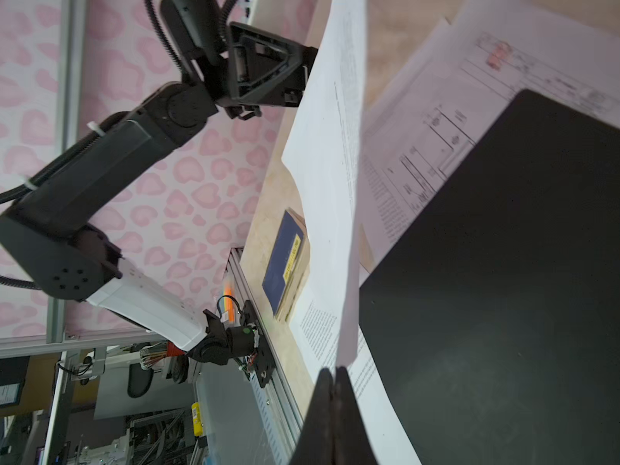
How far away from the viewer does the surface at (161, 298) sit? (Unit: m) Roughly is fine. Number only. 0.46
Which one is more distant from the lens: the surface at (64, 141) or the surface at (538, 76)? surface at (64, 141)
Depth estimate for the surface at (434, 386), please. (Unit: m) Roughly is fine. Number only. 0.26
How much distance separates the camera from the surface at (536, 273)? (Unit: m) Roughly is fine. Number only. 0.20
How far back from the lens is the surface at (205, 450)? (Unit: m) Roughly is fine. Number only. 0.82
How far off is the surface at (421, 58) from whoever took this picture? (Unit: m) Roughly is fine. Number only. 0.32
